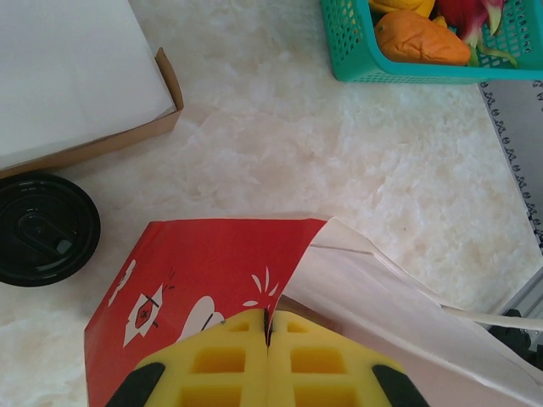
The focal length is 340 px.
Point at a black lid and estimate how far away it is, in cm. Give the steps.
Location: (49, 220)
Edge pixels: (50, 175), (50, 283)
Apparent size = 283 - 175 = 108 px
True size ~ 8.8 cm
Depth = focal length * true size / apparent size = 340 * 8.8 / 108 = 27.7 cm
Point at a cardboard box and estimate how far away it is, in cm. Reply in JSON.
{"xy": [106, 144], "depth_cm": 28.7}
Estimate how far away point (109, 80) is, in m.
0.286
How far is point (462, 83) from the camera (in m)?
0.543
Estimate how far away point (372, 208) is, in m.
0.453
